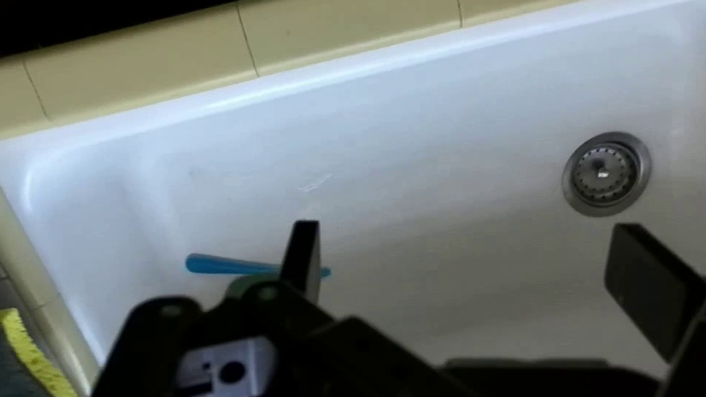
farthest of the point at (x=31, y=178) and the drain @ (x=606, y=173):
the drain @ (x=606, y=173)
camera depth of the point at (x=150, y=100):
15.6 inches
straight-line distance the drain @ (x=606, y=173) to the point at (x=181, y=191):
20.1 inches
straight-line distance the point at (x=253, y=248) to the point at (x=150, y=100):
11.5 inches
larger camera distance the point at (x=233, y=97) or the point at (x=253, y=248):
the point at (x=253, y=248)
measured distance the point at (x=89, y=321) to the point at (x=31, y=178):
5.6 inches
